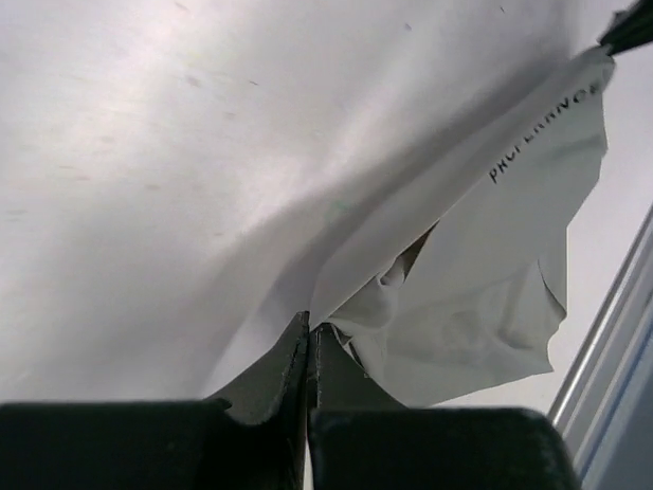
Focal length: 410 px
Input: Of the underwear near (489, 268) and the surface at (626, 478), which one is farther from the camera? Use a full sentence.
Output: Comparing the underwear near (489, 268) and the surface at (626, 478), the more distant object is the surface at (626, 478).
Input: What's the camera's distance to the surface at (448, 331)? Round it. Use a full sentence.
Output: The camera is separated from the surface at (448, 331) by 23 cm.
Input: Is the surface at (230, 296) at a shallower depth than the surface at (89, 252)? Yes or no?
Output: no
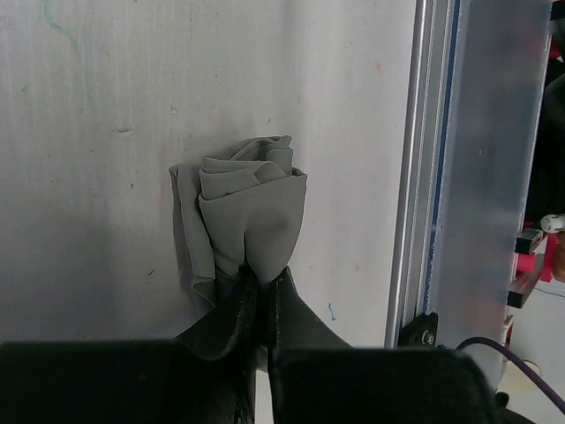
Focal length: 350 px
Input: Of the metal rail near (424, 177) and the underwear near (252, 217), which one is farther from the camera? Use a full sentence.
Output: Comparing the metal rail near (424, 177) and the underwear near (252, 217), the more distant object is the metal rail.
Input: What's the camera's distance to the surface at (66, 298)? Round it. Use a full sentence.
Output: The camera is separated from the surface at (66, 298) by 10 cm.
Input: Is the surface at (268, 203) at a shallower depth than the surface at (245, 306)? Yes or no?
Output: no
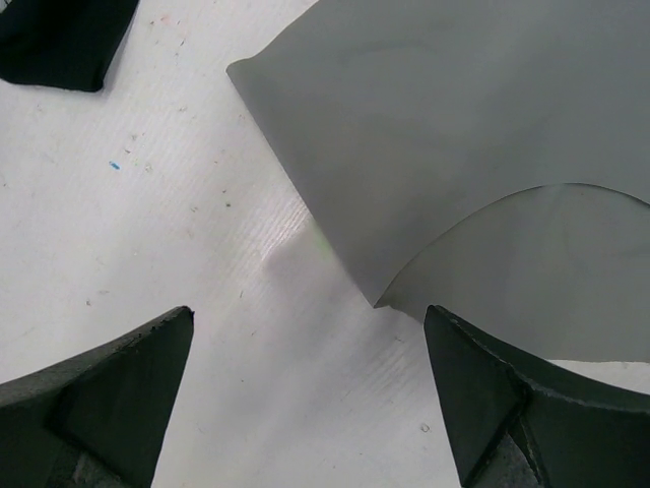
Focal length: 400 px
Input: What's the camera's distance to the underwear near (457, 153)? Round it. Use a full sentence.
Output: The camera is separated from the underwear near (457, 153) by 17 cm.
Input: Is the surface at (209, 468) at a shallower depth than the surface at (256, 236)? Yes or no?
Output: no
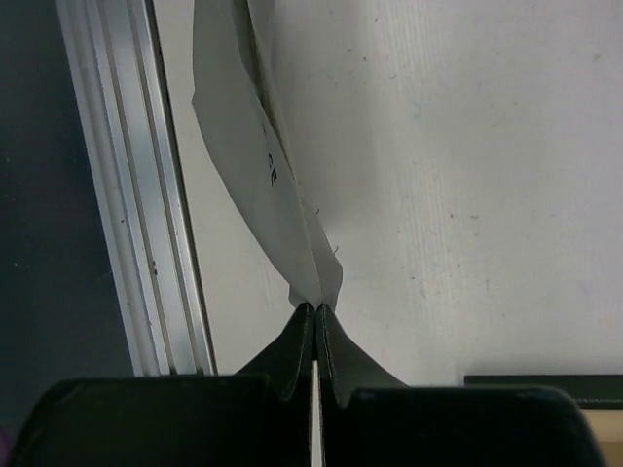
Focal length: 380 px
Input: What's the camera's distance to the surface at (488, 28)? Round it. Use a full sentence.
Output: The camera is separated from the surface at (488, 28) by 32 cm.
Input: Is the surface at (1, 317) at a shallower depth than the surface at (371, 206)? Yes or no?
Output: no
